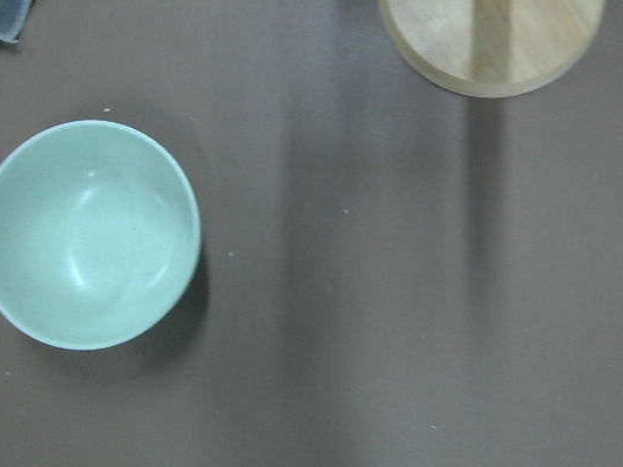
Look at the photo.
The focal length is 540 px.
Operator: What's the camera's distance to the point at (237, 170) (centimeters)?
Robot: 36.9
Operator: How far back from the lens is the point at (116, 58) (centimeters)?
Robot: 38.4
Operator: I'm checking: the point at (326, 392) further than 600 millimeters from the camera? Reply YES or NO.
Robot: NO
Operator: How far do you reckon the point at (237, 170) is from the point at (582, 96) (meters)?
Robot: 0.234
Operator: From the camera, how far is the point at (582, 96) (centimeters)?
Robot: 35.7
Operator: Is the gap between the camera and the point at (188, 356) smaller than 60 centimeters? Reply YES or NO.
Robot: YES
